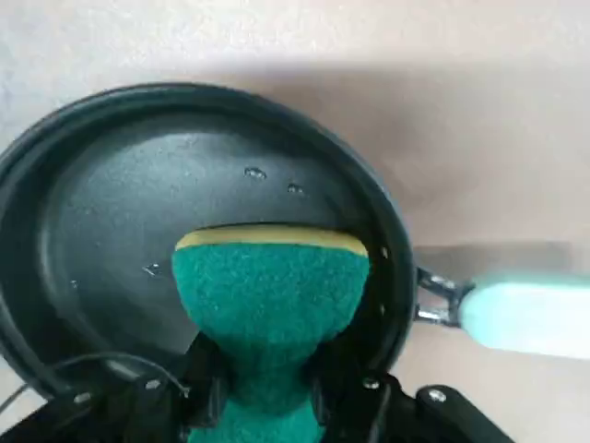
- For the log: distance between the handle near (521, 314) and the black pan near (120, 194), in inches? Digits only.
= 6.1
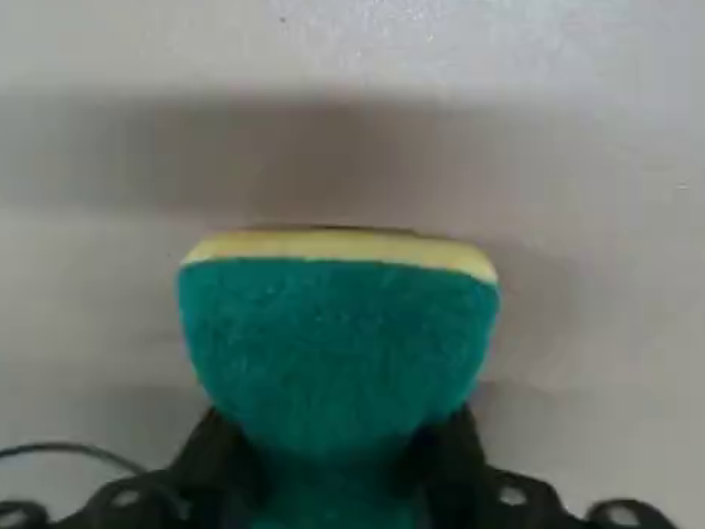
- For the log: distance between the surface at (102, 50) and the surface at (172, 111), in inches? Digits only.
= 0.8
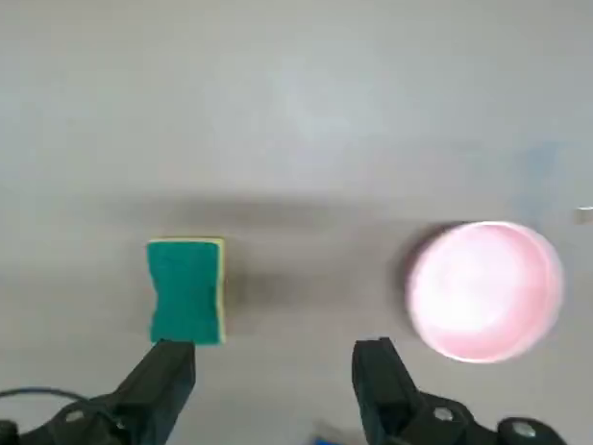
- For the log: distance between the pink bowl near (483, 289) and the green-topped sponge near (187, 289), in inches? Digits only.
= 11.6
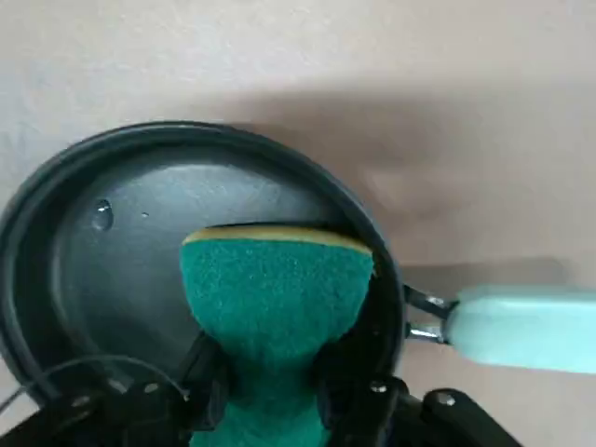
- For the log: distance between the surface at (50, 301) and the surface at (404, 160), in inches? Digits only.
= 6.5
